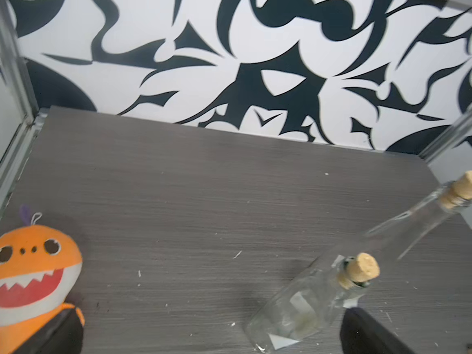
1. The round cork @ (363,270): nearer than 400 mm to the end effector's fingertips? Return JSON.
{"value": true}
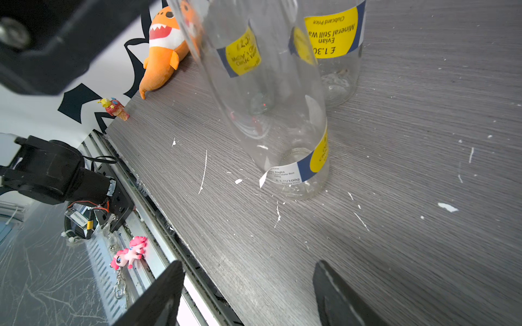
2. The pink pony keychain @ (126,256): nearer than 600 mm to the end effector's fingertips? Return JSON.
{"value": true}
